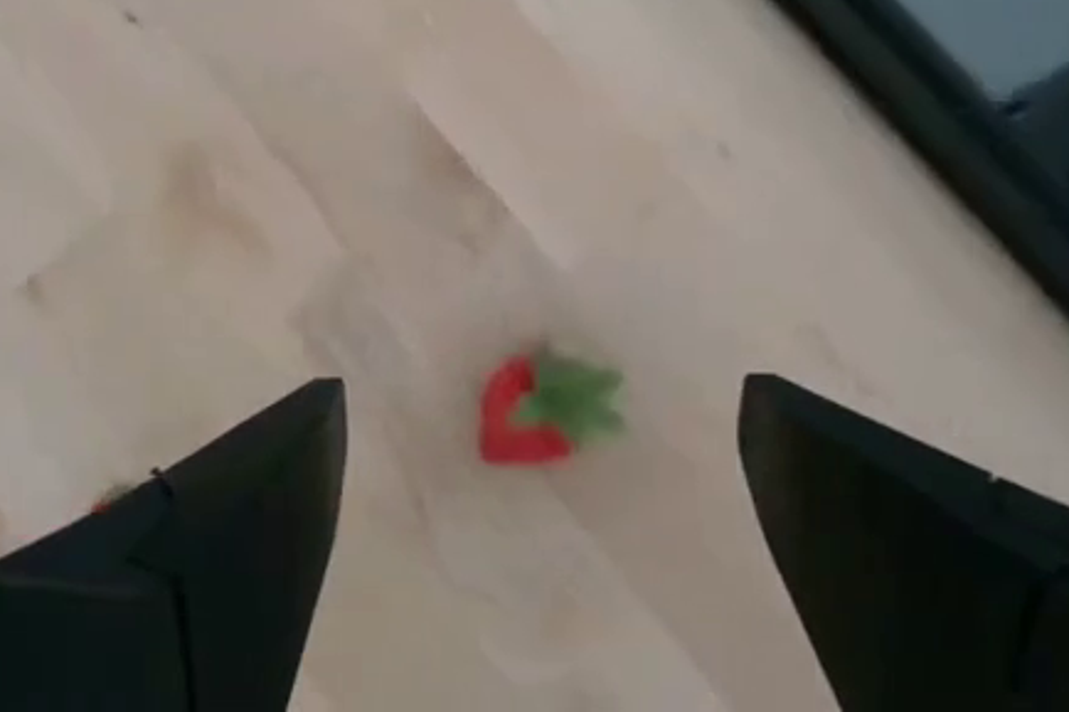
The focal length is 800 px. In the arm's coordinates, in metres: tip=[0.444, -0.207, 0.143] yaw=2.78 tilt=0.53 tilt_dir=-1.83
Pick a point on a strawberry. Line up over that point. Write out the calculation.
Strawberry: at (550, 412)
Where the gripper would land: (522, 407)
Offset right in the image: about 0.008 m
Offset up in the image: about -0.002 m
Image right, in the arm's axes = (cos(yaw), sin(yaw)) = (cos(2.78), sin(2.78)) = (-0.935, 0.354)
Image up, in the arm's axes = (-sin(yaw), cos(yaw)) = (-0.354, -0.935)
Move = offset right * image right + offset up * image up = 0.008 * (-0.935, 0.354) + (-0.002) * (-0.354, -0.935) = (-0.007, 0.005) m
Goal = tip + move = (0.444, -0.207) + (-0.007, 0.005) = (0.437, -0.202) m
Distance to move = sqrt((-0.007)^2 + 0.005^2) = 0.009 m
Lined up already (within 0.02 m)? 0.009 < 0.02, so yes
